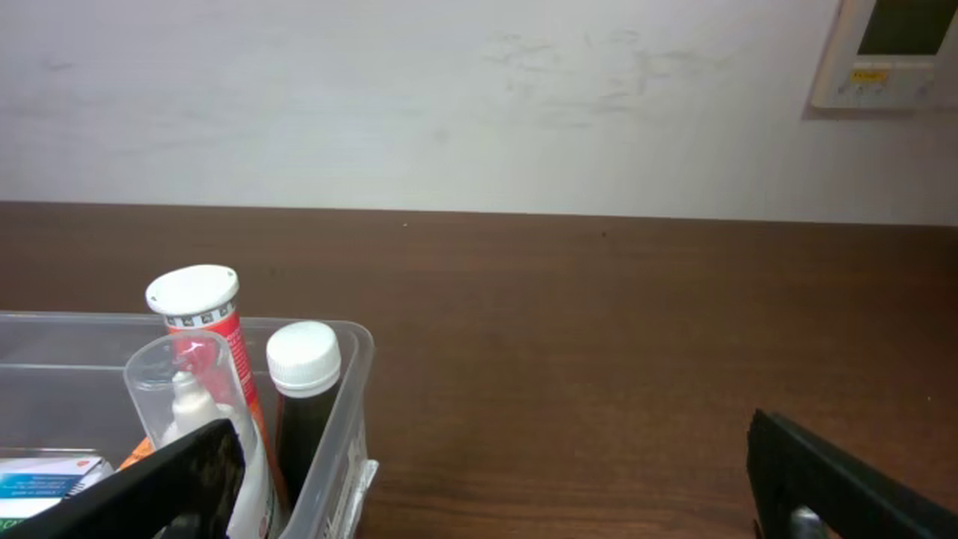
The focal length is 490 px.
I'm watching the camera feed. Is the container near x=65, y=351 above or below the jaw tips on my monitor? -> Above.
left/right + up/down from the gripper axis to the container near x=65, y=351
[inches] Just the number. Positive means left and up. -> [9.4, -3.5]
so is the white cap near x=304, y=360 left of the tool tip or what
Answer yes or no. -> Yes.
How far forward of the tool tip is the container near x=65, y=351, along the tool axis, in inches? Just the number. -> 6.3
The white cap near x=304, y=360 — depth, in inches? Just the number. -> 8.0
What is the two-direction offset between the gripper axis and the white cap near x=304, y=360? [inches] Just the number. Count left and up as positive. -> [2.8, -1.9]
